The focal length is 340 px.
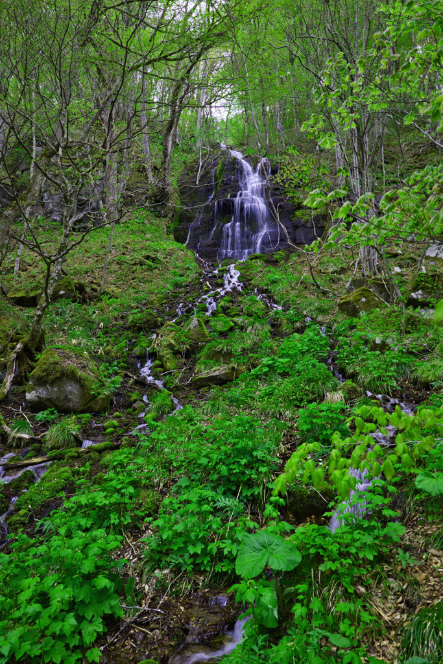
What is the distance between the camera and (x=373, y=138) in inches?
648

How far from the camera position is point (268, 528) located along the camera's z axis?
9.53 ft

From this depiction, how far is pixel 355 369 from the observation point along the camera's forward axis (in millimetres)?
5598

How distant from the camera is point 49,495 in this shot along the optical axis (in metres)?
3.93

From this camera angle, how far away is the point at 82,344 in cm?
720

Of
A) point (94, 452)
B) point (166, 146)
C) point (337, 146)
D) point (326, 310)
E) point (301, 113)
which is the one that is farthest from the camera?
point (301, 113)

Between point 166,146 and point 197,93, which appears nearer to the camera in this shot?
point 166,146

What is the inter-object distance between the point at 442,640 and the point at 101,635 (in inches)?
96.7

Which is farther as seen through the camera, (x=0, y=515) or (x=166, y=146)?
(x=166, y=146)

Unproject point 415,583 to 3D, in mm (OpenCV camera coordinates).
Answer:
(1459, 1895, 2559)

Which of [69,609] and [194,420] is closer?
[69,609]

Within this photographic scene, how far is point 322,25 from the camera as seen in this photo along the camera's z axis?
9102 millimetres

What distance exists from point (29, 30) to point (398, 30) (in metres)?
6.13

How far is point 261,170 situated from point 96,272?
34.6ft

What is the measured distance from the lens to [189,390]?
20.7 feet

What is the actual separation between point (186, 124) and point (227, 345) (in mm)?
22596

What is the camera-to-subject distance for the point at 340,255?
41.5ft

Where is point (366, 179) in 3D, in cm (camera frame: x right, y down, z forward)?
(326, -343, 766)

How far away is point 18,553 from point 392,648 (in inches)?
120

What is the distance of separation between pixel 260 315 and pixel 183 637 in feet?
21.3

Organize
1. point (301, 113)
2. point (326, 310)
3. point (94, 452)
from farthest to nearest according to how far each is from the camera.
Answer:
point (301, 113) → point (326, 310) → point (94, 452)

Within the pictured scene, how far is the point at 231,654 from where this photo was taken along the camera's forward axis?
93.7 inches

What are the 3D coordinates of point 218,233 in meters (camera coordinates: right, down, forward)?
(-0.12, -4.67, 16.16)
